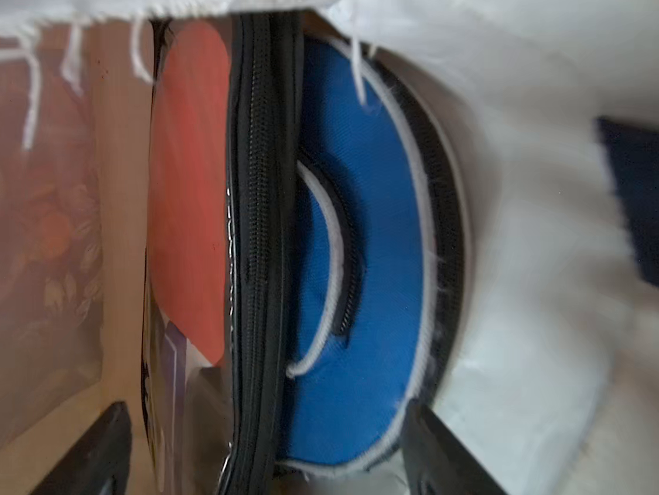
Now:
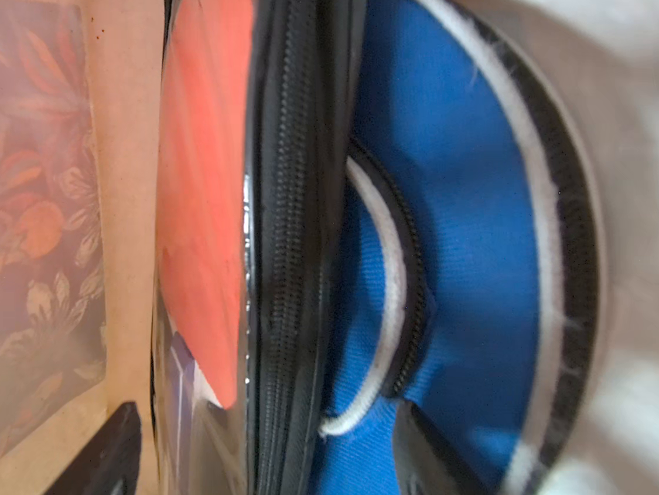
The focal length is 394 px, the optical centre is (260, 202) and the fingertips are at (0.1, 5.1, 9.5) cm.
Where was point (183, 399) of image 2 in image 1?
[178, 370]
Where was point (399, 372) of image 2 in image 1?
[343, 315]
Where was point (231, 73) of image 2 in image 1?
[211, 105]
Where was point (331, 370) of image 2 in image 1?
[290, 318]
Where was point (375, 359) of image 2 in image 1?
[325, 303]
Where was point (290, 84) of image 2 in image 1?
[256, 109]
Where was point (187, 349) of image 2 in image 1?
[179, 331]
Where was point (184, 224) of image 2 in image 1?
[174, 226]
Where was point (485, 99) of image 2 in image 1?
[386, 121]
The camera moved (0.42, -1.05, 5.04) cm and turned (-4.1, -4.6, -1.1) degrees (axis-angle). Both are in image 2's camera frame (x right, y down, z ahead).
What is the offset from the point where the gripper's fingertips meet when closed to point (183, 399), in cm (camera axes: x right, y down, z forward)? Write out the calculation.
In image 1: (178, 370)
Lens distortion: small
With the camera's turn undone = (178, 370) rotated by (4.1, 4.6, 1.1) degrees = (209, 334)
Parallax in y = 334 − 399 = -65 px
Pixels from centre = 334 − 202 = 132 px
Depth = (focal length × move down − pixels from centre × move ahead) ÷ parallax = (394 × (-1.05) − 132 × 5.04) ÷ (-65) = (-413.7 − 665.28) ÷ (-65) = -1078.98 ÷ (-65) = 16.6 cm
Right of the camera ≈ -3.3 cm
Down from the camera ≈ 7.8 cm
Offset = (right, down, depth) − fingertips = (-3.3, 7.8, 16.6) − (0.1, 5.1, 9.5) = (-3.4, 2.7, 7.1) cm
Would closing now pinch that exact spot? no
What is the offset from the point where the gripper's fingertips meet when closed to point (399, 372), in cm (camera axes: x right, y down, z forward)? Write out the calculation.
In image 1: (343, 315)
Lens distortion: small
With the camera's turn undone = (343, 315) rotated by (4.1, 4.6, 1.1) degrees = (373, 289)
Parallax in y = 289 − 372 = -83 px
Pixels from centre = 289 − 202 = 87 px
Depth = (focal length × move down − pixels from centre × move ahead) ÷ parallax = (394 × (-1.05) − 87 × 5.04) ÷ (-83) = (-413.7 − 438.48) ÷ (-83) = -852.18 ÷ (-83) = 10.3 cm
Right of the camera ≈ 3.6 cm
Down from the camera ≈ 4.2 cm
Offset = (right, down, depth) − fingertips = (3.6, 4.2, 10.3) − (0.1, 5.1, 9.5) = (3.5, -0.9, 0.8) cm
Would closing now pinch that exact spot? maybe
